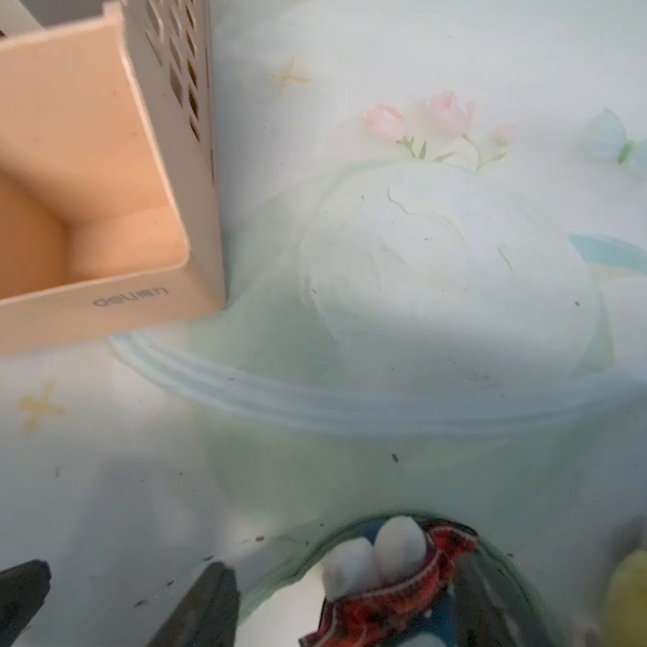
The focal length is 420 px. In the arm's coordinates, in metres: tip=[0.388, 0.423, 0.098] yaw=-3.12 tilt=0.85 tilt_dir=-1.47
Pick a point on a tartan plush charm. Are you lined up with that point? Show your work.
Tartan plush charm: pixel (371, 615)
Where the gripper would land if lowered straight down: (347, 560)
Gap right in the image ≈ 0.007 m
Gap up in the image ≈ -0.014 m
Image right, in the arm's axes = (cos(yaw), sin(yaw)) = (cos(-3.12), sin(-3.12)) = (-1.000, -0.022)
Image up, in the arm's axes = (-sin(yaw), cos(yaw)) = (0.022, -1.000)
Move = gap right · image right + gap up · image up = 0.007 · (-1.000, -0.022) + (-0.014) · (0.022, -1.000) = (-0.007, 0.014) m
New position = tip + move = (0.388, 0.423) + (-0.007, 0.014) = (0.381, 0.437) m
Length of the move = √((-0.007)² + 0.014²) = 0.016 m
Lined up (within 0.02 m)? 0.016 < 0.02, so yes
